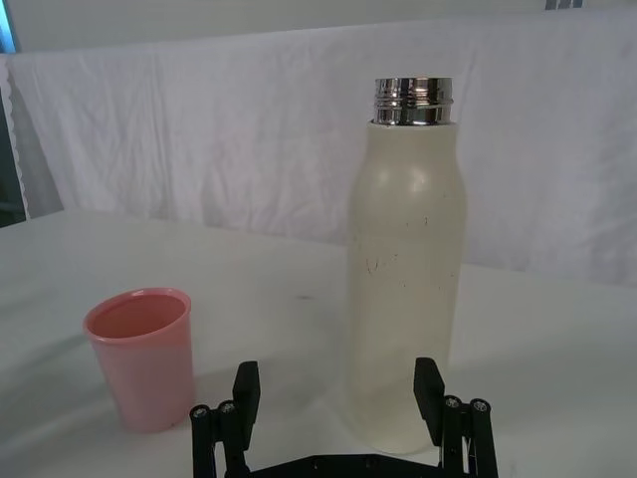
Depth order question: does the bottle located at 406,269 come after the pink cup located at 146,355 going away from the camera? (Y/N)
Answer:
N
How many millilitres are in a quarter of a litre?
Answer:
250 millilitres
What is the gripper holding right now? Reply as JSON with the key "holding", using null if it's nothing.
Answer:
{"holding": null}
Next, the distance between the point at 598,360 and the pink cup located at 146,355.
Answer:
Roughly 36.2 centimeters in a straight line.
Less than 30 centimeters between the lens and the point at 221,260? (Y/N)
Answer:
N
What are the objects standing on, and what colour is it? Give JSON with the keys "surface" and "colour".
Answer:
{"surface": "table", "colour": "white"}
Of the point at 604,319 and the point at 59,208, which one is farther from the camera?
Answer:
The point at 59,208, by depth.
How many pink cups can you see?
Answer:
One pink cup
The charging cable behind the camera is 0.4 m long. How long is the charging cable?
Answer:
The charging cable is 0.4 m long.
